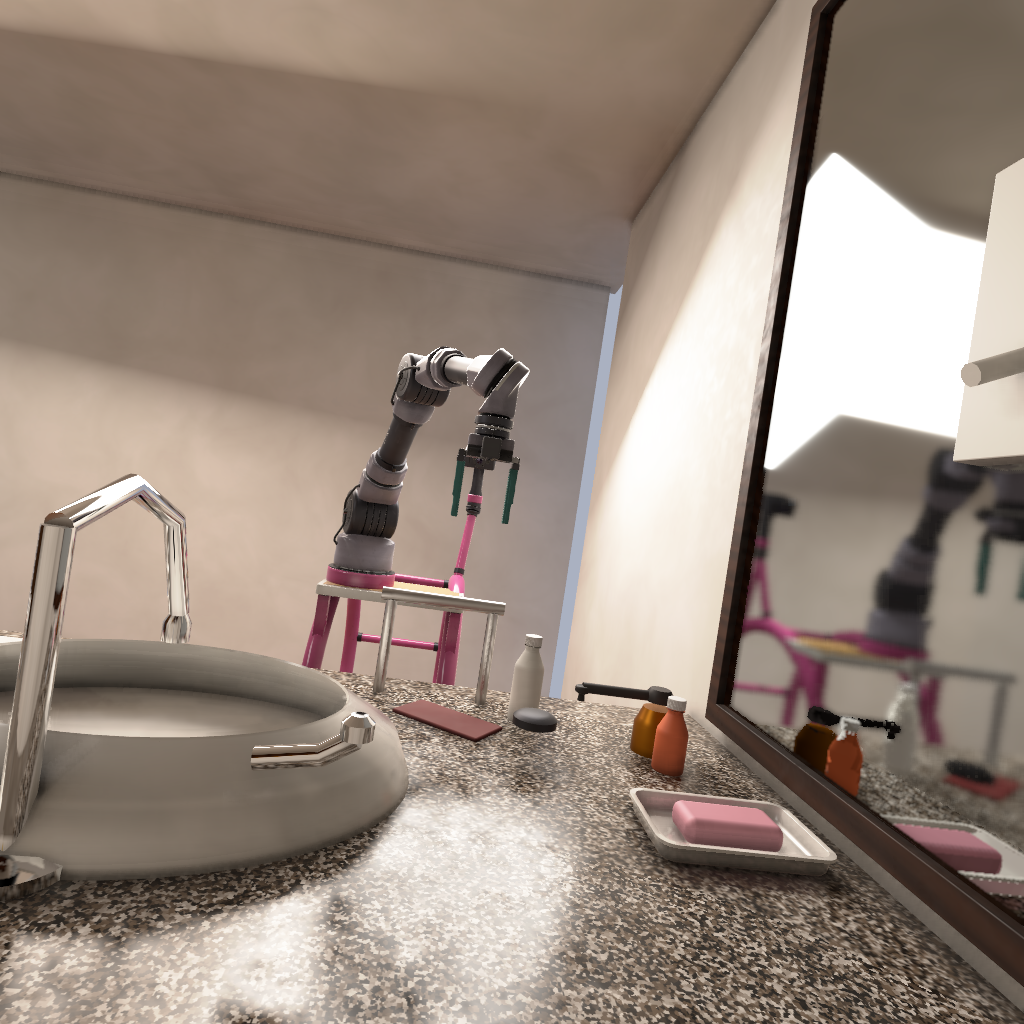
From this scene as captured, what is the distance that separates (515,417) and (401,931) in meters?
3.001

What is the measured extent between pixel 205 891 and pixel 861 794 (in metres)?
0.758

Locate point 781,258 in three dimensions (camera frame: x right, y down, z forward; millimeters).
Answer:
(516, -485, 1214)

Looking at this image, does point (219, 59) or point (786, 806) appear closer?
point (786, 806)

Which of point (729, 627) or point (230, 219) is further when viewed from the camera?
point (230, 219)

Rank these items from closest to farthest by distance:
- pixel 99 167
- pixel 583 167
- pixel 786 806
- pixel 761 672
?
pixel 786 806
pixel 761 672
pixel 583 167
pixel 99 167

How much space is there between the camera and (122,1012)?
440mm

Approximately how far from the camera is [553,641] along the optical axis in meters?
3.467

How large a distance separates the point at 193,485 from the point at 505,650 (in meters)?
1.845

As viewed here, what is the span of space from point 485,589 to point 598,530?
1.113 m

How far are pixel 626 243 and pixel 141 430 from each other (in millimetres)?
2577

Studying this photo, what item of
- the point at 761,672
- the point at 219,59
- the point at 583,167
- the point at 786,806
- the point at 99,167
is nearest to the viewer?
the point at 786,806

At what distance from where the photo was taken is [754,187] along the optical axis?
1.474m

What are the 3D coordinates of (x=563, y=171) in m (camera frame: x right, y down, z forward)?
(0.194, -1.283, 2.391)

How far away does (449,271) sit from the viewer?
11.101 feet

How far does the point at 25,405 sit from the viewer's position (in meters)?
3.191

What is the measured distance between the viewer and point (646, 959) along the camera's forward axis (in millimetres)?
576

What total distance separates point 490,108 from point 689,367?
3.731ft

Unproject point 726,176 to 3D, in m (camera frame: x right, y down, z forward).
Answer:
(0.564, -0.881, 1.667)

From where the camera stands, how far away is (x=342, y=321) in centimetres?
333.4

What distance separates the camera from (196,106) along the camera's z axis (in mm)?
2327

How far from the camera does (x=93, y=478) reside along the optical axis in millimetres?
3227
